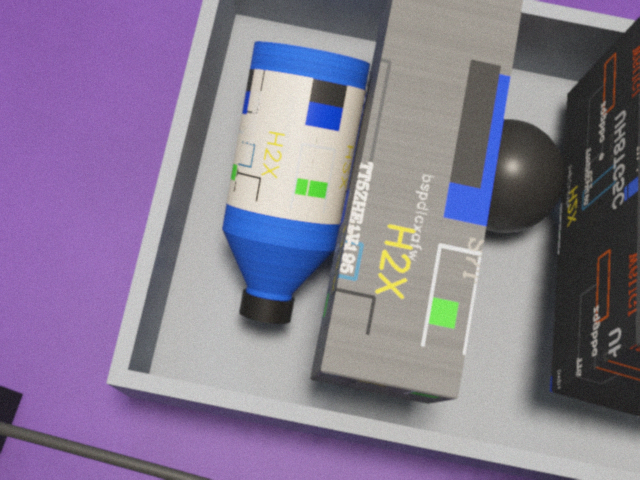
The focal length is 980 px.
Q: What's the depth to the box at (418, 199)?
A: Looks like 0.476 meters.
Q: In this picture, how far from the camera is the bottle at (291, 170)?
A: It's about 0.511 meters away.
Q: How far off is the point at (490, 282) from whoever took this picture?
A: Depth: 0.591 meters.
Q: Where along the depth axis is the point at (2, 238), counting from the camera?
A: That's 0.590 meters.
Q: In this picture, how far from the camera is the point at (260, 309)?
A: The depth is 0.537 meters.
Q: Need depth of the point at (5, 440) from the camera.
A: About 0.558 meters from the camera.
